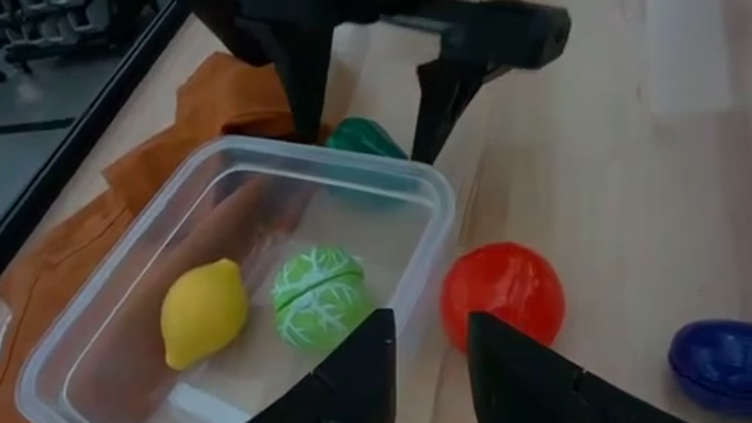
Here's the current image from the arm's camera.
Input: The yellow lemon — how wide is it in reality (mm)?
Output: 45 mm
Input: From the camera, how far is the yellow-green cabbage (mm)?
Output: 231 mm
